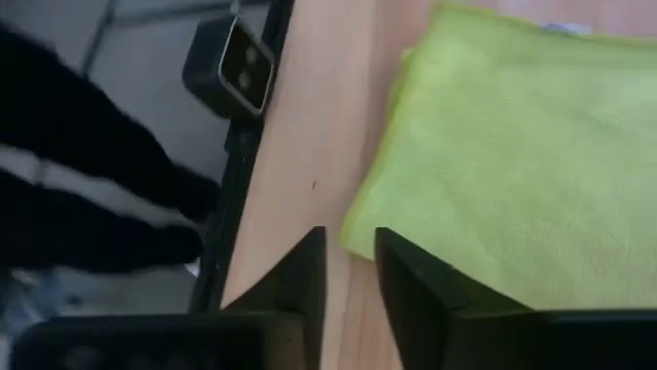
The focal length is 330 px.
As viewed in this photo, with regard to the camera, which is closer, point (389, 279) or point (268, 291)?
point (268, 291)

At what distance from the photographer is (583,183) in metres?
0.156

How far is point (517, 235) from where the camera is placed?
0.515 ft

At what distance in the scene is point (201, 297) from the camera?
0.644 feet

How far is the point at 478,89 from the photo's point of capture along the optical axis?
187 mm

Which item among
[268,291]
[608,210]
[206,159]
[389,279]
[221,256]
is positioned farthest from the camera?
[206,159]

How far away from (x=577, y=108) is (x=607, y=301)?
92mm

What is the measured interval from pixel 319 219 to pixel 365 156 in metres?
0.045

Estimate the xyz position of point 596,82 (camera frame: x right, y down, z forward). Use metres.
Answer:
(0.138, -0.051, 0.169)

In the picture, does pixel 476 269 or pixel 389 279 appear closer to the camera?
pixel 389 279

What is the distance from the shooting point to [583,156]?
159mm

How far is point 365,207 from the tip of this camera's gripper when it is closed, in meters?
0.076

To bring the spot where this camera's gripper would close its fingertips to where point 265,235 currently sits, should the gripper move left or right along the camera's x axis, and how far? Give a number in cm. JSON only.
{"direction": "left", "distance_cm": 4.6}

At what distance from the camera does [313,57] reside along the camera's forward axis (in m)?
0.231

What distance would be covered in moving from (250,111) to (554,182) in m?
0.168

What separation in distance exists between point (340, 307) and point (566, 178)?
127 millimetres

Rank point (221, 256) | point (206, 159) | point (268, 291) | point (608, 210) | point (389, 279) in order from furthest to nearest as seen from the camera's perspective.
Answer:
1. point (206, 159)
2. point (221, 256)
3. point (608, 210)
4. point (389, 279)
5. point (268, 291)

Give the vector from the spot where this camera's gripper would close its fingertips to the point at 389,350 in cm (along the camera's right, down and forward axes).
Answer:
(1.9, 6.1, 4.8)

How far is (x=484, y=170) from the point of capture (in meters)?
0.172

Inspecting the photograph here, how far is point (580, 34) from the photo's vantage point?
0.589ft

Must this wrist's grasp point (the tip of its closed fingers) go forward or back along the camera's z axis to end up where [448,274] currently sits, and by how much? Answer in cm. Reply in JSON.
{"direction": "back", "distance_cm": 3.7}

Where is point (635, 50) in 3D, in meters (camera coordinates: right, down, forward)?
(0.157, -0.067, 0.168)

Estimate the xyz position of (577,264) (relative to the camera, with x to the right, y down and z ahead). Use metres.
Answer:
(0.111, 0.036, 0.146)

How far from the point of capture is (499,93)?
18.3cm

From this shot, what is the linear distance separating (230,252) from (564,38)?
224 mm

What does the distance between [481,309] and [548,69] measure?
0.567 feet

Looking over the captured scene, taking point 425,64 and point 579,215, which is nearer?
point 579,215
